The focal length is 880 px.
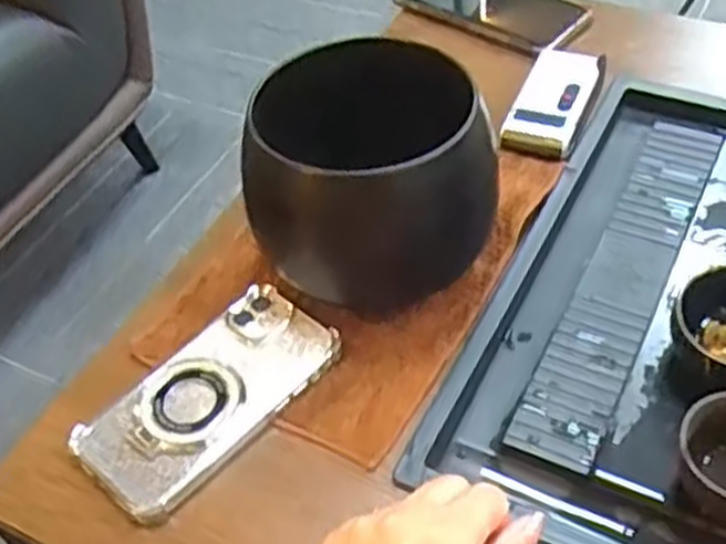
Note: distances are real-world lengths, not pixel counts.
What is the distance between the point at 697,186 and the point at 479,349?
210mm

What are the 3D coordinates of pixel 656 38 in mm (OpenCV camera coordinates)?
(241, -192, 716)

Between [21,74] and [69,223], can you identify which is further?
[69,223]

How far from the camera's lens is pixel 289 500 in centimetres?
46.6

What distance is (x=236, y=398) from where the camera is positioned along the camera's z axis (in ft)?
1.61

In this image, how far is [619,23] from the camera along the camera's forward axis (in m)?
0.73

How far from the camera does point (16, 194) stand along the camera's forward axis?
3.849 feet

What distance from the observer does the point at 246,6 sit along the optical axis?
1820 mm

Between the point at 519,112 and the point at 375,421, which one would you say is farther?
the point at 519,112

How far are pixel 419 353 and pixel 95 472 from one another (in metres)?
0.19

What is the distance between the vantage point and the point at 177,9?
180.5 cm

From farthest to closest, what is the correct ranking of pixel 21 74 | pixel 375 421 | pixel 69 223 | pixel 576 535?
1. pixel 69 223
2. pixel 21 74
3. pixel 375 421
4. pixel 576 535

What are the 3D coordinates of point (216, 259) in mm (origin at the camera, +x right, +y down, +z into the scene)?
(-96, -8, 583)

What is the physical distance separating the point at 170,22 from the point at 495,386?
1418 millimetres

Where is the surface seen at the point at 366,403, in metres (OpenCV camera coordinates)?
(0.002, 0.074, 0.496)

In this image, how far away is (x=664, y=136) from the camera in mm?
644

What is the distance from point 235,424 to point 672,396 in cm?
24.4

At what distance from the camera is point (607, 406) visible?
491 millimetres

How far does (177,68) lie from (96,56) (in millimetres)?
409

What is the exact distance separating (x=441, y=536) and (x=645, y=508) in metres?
0.14

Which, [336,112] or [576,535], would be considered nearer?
[576,535]

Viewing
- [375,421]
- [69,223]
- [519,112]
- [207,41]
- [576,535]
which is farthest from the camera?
[207,41]

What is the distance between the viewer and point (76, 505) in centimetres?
46.6
